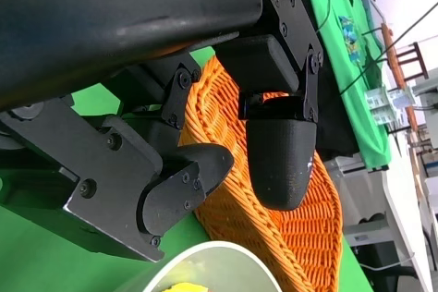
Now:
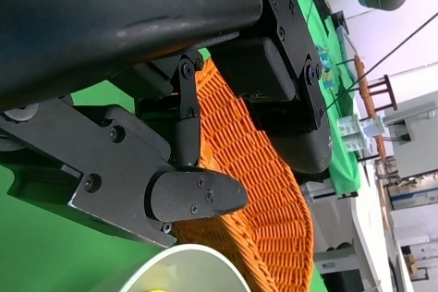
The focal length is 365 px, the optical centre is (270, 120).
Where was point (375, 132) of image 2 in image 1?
[405, 104]
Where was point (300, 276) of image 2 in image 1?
[329, 258]
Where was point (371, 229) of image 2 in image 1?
[404, 201]
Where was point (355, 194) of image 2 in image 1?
[386, 167]
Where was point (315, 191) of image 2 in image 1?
[345, 166]
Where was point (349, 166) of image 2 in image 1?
[379, 140]
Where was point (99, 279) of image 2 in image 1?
[128, 273]
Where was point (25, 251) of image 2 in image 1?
[55, 252]
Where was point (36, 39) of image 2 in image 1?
on the gripper
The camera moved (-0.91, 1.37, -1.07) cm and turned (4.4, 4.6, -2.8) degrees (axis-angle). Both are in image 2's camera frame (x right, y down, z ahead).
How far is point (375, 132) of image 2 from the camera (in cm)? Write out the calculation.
In image 1: (405, 104)
Lens distortion: small
Without the rotation = (405, 104) rotated by (-4.4, -4.6, 2.8) degrees = (373, 138)
Shift in y = 138 - 132 = 6 px, too small to triangulate
Depth: about 101.7 cm
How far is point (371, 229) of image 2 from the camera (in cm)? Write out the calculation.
In image 1: (404, 201)
Lens distortion: small
Without the rotation = (404, 201) rotated by (-4.4, -4.6, 2.8) degrees = (369, 234)
Shift in y = 234 - 229 = 5 px, too small to triangulate
Depth: about 137.9 cm
